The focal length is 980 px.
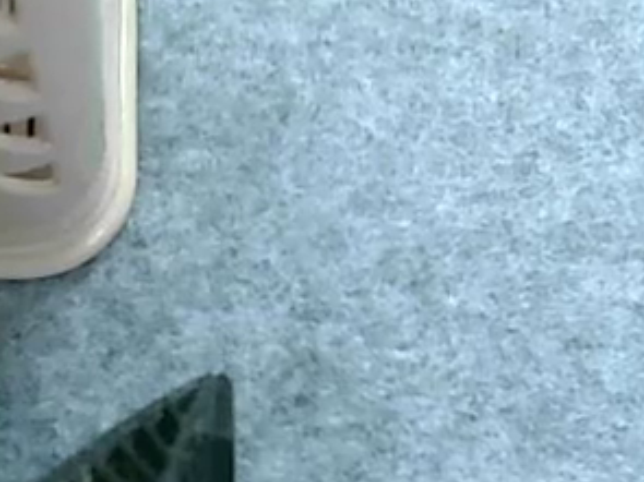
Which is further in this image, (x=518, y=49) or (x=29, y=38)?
(x=518, y=49)

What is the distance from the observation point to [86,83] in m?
0.118

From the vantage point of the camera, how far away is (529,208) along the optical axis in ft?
0.619

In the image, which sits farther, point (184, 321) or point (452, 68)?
point (452, 68)

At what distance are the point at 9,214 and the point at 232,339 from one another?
0.043 meters

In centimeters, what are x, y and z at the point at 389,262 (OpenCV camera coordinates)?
(1.2, 0.4, 18.0)

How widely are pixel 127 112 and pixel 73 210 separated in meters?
0.027

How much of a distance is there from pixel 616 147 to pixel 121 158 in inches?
3.84

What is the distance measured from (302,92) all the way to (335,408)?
0.199 feet

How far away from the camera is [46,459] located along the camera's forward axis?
0.518 ft

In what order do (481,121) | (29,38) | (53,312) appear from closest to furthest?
(29,38) < (53,312) < (481,121)

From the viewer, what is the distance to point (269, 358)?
17.0cm

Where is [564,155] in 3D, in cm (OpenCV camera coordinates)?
(4.8, -1.7, 19.4)

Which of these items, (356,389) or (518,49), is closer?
(356,389)

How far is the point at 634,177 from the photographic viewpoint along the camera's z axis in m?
0.195

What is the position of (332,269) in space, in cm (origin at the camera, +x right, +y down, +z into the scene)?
(0.2, 0.5, 17.7)

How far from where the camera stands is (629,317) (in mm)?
185

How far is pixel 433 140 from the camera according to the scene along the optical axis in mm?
190

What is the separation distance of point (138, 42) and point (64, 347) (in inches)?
2.36

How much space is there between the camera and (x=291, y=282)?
17.5 centimetres

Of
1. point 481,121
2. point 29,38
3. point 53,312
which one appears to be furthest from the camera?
point 481,121

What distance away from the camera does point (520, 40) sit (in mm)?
202

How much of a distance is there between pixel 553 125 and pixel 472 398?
0.192 ft
